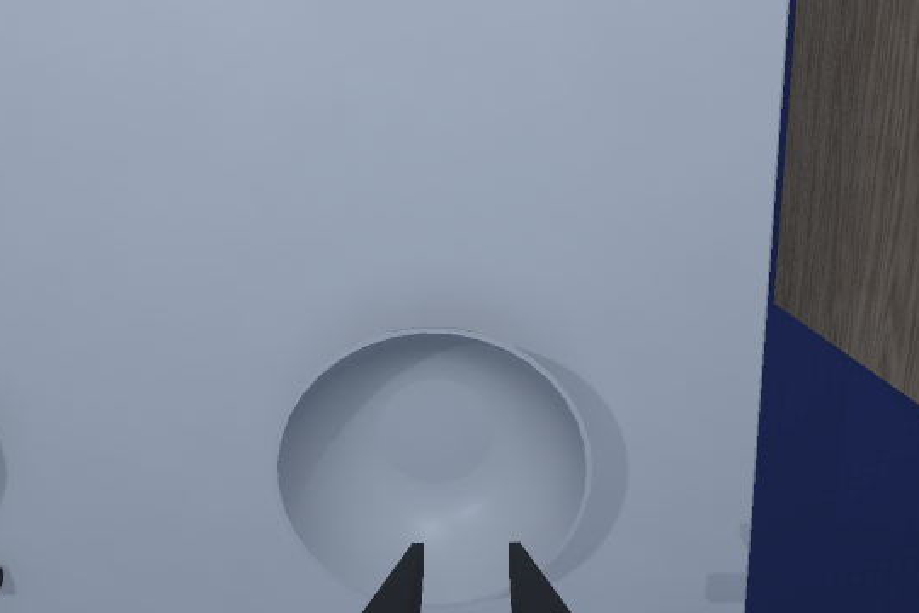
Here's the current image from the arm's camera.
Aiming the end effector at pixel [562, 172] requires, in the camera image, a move up.
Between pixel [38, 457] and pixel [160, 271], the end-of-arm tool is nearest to pixel [160, 271].
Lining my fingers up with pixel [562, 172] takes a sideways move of five centimetres to the right.
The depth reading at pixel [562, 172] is thirty-eight centimetres.
